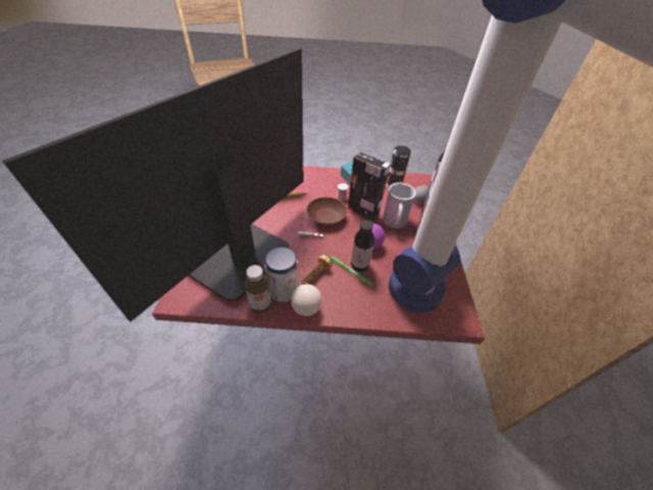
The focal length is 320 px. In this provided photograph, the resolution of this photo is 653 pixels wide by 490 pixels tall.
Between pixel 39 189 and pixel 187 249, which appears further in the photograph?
pixel 187 249

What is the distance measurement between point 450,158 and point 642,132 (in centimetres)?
51.2

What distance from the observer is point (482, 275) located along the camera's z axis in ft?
4.333

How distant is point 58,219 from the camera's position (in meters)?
0.413

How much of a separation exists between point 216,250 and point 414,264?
0.426 metres

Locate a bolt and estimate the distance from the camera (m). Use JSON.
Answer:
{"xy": [317, 270], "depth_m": 0.761}

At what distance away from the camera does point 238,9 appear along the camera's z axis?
2.134m

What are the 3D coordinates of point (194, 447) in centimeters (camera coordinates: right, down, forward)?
(-43.5, 66.7, 105.3)

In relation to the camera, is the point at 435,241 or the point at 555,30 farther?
the point at 435,241

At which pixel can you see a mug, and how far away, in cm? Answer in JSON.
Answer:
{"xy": [398, 205], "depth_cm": 85.2}

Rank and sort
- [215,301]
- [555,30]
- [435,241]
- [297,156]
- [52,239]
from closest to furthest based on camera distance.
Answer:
[555,30] → [435,241] → [215,301] → [297,156] → [52,239]

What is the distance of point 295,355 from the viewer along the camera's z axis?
128.2 centimetres

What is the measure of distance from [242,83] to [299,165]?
0.987 feet

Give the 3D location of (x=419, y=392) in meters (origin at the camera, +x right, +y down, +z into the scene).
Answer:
(0.351, 0.555, 1.203)

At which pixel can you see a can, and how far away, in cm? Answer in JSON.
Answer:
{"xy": [398, 165], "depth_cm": 96.2}

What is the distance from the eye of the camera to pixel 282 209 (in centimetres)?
94.5

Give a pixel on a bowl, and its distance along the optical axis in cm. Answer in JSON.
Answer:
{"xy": [327, 210], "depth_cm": 94.3}

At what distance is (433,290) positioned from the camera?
2.362 ft

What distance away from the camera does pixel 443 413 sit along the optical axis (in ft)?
3.786

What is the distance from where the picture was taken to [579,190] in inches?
32.65

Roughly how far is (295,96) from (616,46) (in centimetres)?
54.7
